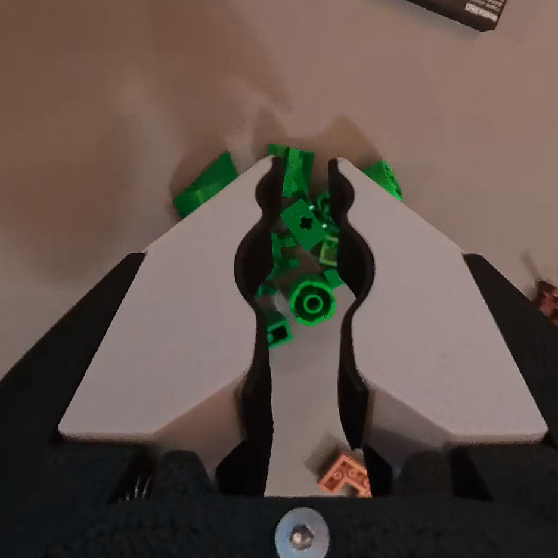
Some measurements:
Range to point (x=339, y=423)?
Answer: 7.7 inches
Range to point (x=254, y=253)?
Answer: 4.0 inches
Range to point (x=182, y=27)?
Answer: 5.8 inches
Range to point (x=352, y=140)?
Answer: 6.4 inches
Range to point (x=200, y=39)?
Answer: 5.9 inches
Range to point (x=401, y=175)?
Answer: 6.6 inches
